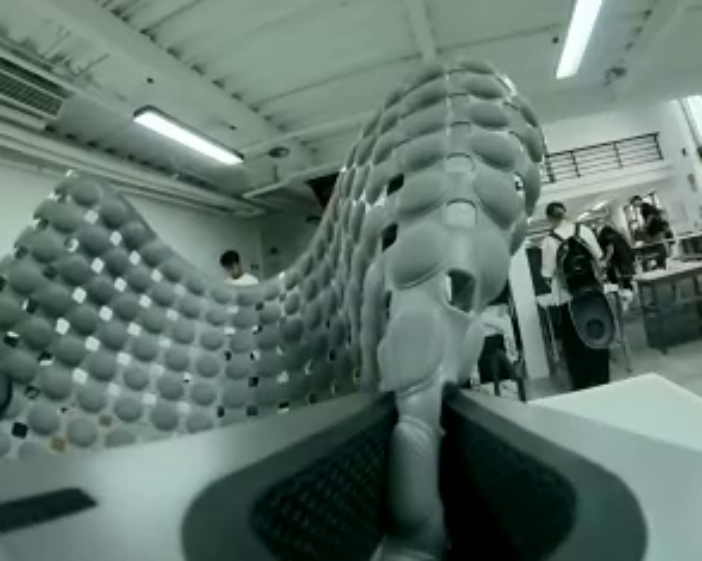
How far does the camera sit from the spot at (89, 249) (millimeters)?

Roughly 262 millimeters from the viewpoint.

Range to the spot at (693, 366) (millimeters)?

Somewhere near 2100 millimeters.

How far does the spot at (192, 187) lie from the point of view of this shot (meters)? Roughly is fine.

The depth is 3.68 meters.

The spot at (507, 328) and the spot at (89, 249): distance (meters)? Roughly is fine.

3.08 meters or so.

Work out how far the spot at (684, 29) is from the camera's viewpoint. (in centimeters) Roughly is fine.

Close to 174 centimeters.

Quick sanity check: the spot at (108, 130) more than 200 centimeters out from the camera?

yes

